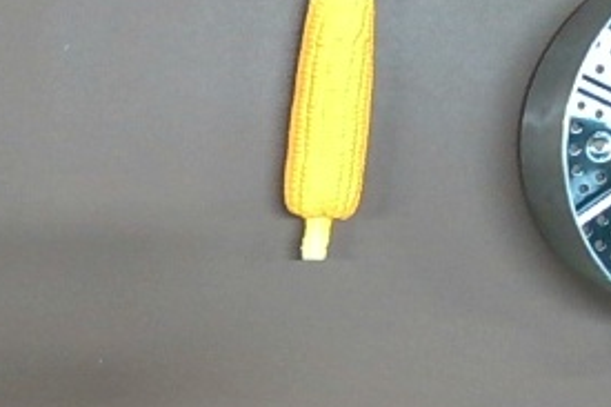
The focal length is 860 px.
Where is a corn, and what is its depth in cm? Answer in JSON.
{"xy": [329, 130], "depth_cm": 53.0}
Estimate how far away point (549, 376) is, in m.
0.604
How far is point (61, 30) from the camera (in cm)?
56.1
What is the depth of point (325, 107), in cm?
52.8
